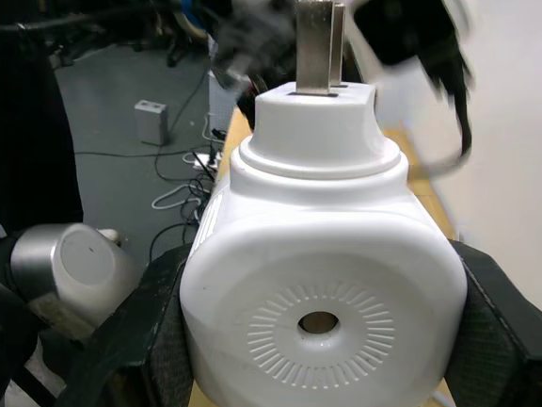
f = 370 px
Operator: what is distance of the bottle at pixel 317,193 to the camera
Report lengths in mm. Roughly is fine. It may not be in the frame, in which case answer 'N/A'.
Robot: N/A
